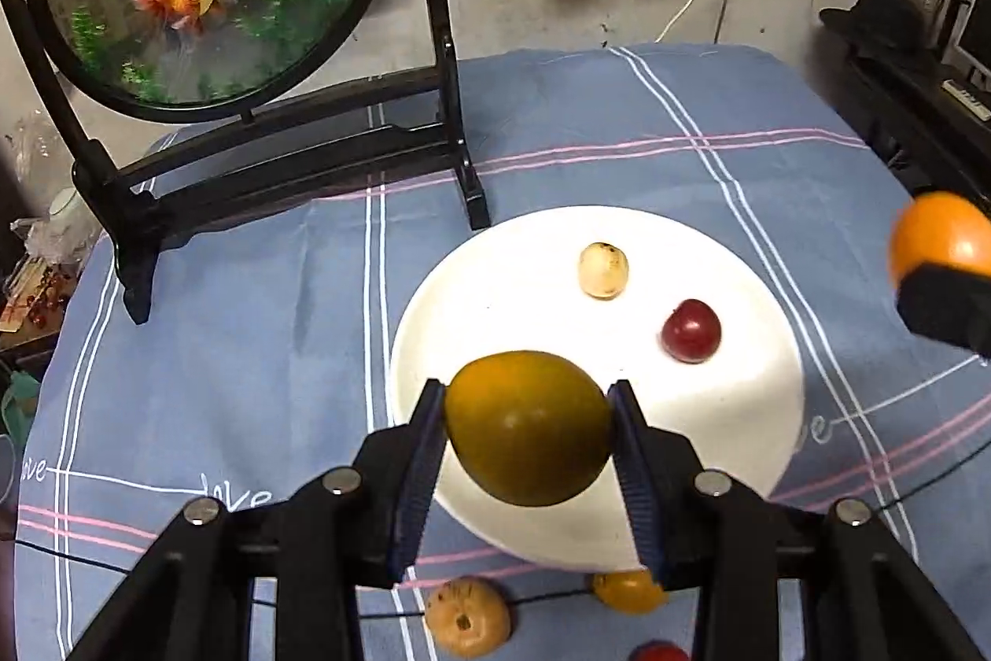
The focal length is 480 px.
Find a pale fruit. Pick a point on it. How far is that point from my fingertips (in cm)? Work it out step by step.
Where the fingertips would meet: at (523, 392), depth ≈ 13.1 cm
Pale fruit: at (603, 270), depth ≈ 32.3 cm
Forward = object depth - fingertip depth = 32.3 - 13.1 = 19.2 cm
Right of the fingertips ≈ 5.3 cm
Down from the fingertips ≈ -3.2 cm
Total distance = sqrt(forward^2 + right^2 + down^2) = sqrt(19.2^2 + 5.3^2 + (-3.2)^2) = 20.2 cm
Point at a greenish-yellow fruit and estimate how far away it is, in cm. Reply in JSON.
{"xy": [525, 426], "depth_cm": 9.9}
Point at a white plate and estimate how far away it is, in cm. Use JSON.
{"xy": [761, 397], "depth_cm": 27.5}
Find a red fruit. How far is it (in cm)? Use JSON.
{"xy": [692, 330], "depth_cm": 28.7}
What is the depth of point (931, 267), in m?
0.08
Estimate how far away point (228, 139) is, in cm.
33.7
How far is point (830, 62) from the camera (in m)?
1.12
